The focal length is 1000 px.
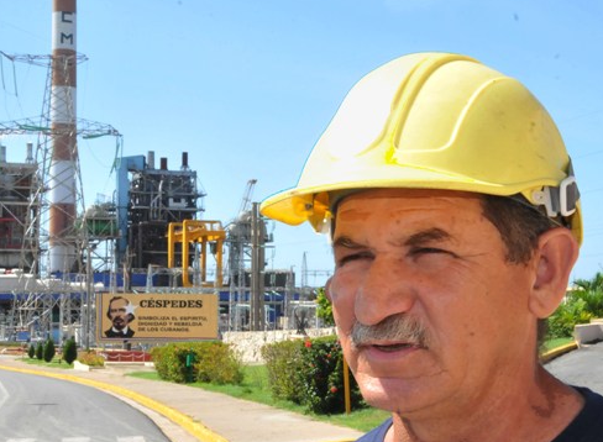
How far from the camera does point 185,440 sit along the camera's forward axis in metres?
15.8

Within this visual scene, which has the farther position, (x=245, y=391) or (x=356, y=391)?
(x=245, y=391)

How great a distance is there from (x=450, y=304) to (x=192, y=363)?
29.2m

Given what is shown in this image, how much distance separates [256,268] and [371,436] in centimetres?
4187

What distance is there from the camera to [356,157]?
5.81 feet

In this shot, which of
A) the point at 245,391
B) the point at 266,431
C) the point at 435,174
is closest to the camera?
the point at 435,174

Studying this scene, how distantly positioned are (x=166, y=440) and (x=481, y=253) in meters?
14.6

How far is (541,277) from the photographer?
183 centimetres

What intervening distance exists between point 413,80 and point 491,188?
27 cm

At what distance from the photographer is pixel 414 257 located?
178 centimetres

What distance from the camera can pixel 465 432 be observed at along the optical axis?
175 cm

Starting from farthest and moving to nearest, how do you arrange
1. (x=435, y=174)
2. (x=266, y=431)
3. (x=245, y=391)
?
(x=245, y=391) → (x=266, y=431) → (x=435, y=174)

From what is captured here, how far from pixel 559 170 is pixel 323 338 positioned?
1647cm

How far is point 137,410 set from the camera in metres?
21.5

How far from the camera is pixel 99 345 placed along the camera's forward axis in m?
61.0

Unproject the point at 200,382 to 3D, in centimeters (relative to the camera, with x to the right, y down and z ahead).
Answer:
(-296, 475, 2952)

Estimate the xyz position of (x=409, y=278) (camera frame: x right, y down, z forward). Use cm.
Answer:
(19, 10, 175)

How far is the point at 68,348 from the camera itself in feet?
173

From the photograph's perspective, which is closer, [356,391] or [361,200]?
[361,200]

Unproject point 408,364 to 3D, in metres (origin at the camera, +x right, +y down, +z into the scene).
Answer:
(0.18, 0.25, 1.71)

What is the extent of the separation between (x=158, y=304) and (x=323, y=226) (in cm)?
4863

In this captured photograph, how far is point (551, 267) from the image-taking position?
6.02 ft
